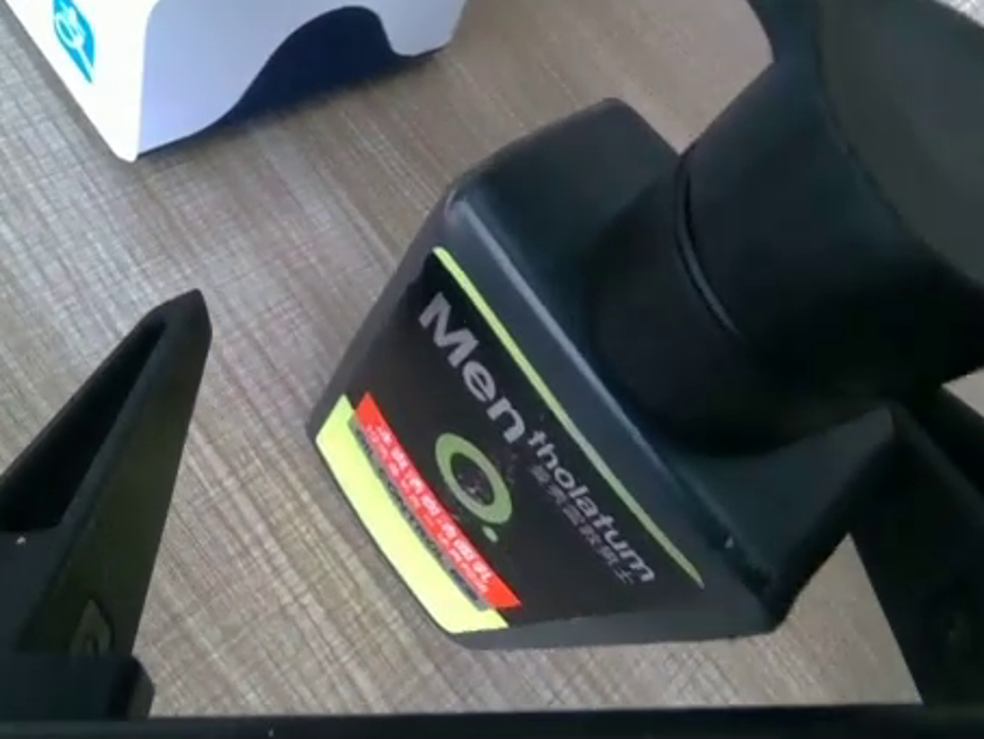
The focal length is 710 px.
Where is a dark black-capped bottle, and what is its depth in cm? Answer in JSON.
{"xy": [662, 319], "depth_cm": 7.3}
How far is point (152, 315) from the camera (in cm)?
11.0
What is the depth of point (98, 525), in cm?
7.8
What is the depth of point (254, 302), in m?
0.182
